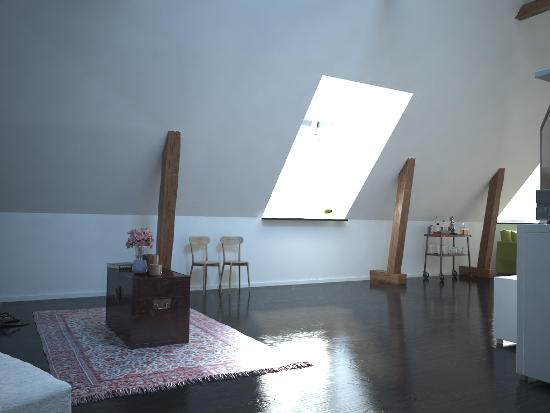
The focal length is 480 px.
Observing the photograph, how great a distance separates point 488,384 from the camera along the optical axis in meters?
2.74

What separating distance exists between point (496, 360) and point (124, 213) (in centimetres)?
421

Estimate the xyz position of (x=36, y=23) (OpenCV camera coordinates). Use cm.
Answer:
(-201, -154, 402)

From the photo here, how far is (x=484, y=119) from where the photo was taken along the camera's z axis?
7.04 meters

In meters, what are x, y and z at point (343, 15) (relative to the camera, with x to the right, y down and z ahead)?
(0.73, -2.02, 5.05)

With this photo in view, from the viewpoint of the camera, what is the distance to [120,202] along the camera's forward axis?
5550mm

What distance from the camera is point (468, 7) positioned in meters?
5.59

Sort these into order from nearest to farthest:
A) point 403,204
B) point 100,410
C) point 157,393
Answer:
1. point 100,410
2. point 157,393
3. point 403,204

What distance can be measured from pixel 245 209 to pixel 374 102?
2347 millimetres

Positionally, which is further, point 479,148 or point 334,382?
point 479,148

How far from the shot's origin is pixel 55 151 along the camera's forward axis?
4.84 meters

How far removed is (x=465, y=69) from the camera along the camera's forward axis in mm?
6227

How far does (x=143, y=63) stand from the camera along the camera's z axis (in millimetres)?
4581

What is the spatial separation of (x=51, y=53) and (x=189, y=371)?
309cm

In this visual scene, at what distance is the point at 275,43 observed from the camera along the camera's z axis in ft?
16.3

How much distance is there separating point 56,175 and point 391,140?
4260 millimetres

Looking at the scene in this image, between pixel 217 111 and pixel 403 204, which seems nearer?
pixel 217 111

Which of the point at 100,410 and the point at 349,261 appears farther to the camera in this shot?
the point at 349,261

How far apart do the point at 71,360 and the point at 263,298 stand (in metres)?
2.83

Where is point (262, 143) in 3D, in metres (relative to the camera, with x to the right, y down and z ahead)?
(-0.15, -0.76, 5.78)

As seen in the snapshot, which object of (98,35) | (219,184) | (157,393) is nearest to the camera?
(157,393)

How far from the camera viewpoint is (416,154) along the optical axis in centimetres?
698

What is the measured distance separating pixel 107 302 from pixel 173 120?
206 centimetres
